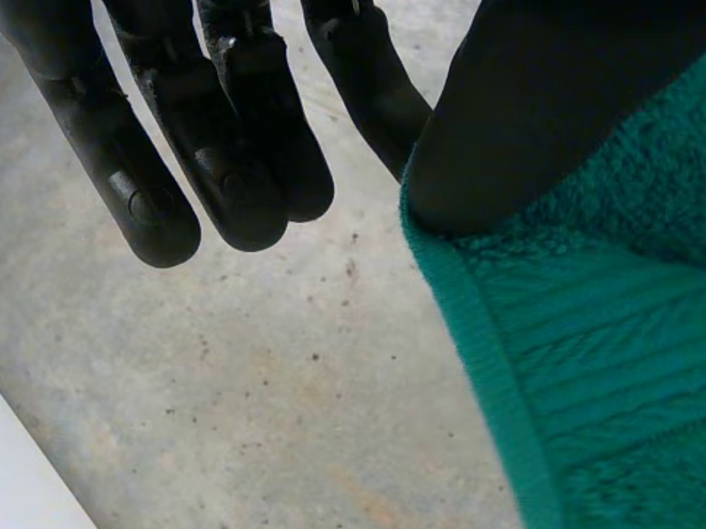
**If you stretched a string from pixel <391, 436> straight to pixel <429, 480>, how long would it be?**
5.3 cm

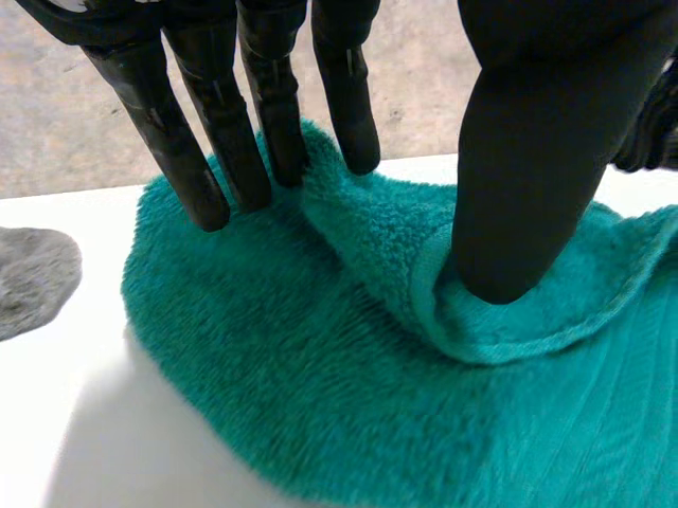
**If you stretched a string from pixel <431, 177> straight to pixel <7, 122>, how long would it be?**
53.1 cm

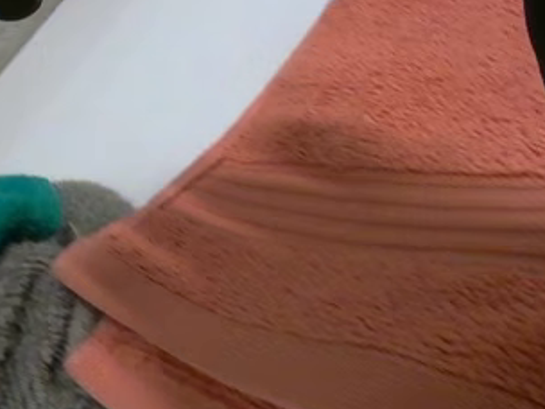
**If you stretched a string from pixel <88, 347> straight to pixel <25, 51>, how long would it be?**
44.4 cm

